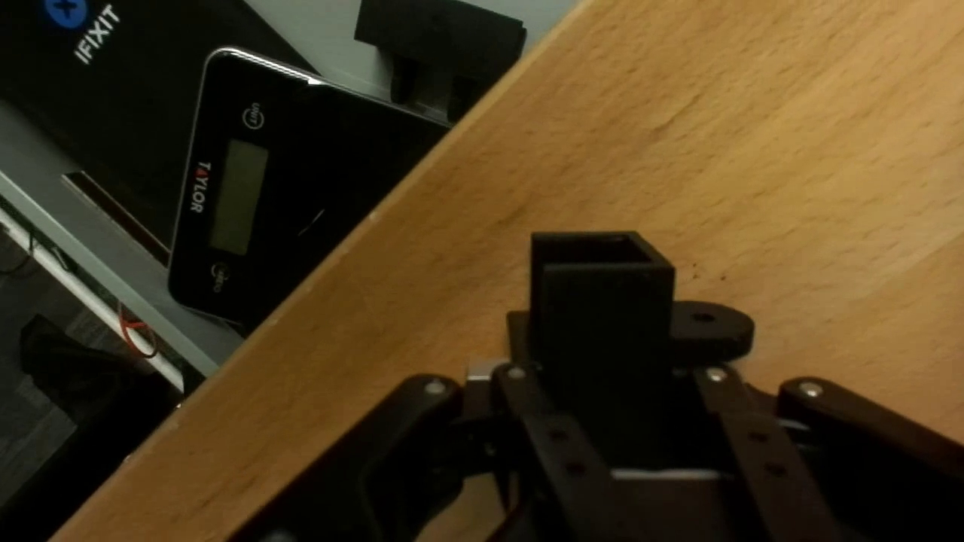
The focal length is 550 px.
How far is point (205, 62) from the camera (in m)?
0.286
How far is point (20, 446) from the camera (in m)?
1.521
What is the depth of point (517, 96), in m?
0.153
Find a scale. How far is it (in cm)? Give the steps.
Position in the image: (306, 147)
Edges: (247, 325), (331, 83)
Size in pixels = sqrt((331 - 247)^2 + (325 - 83)^2) = 256 px
Real size ≈ 14.5 cm
Distance from the camera = focal length * real size / size in pixels = 550 * 14.5 / 256 = 31.2 cm
